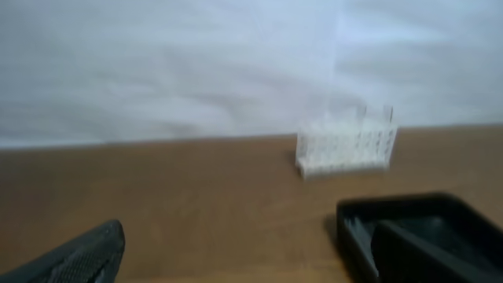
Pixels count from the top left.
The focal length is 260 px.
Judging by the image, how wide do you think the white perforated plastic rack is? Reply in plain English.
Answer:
Close to 3.9 inches.
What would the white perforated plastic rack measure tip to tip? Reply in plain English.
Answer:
close to 7.5 inches
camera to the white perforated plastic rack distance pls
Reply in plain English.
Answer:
Looks like 18.8 inches.
